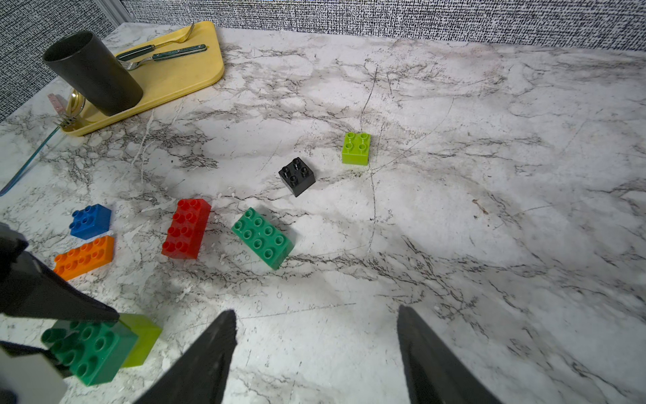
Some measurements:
If the screen darkens row by row starting at the bottom, which of the orange brick near [88, 257] or the lime brick near [138, 323] goes dark first? Format: JSON
=> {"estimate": "the lime brick"}
After applying np.flipud to the image, which would appear higher, the lime brick near [138, 323] or the orange brick near [88, 257]? Format: JSON
=> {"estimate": "the lime brick"}
To retreat from the lime brick near [138, 323], should a gripper at the image's centre head left or right in the picture? Format: JSON
=> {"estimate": "right"}
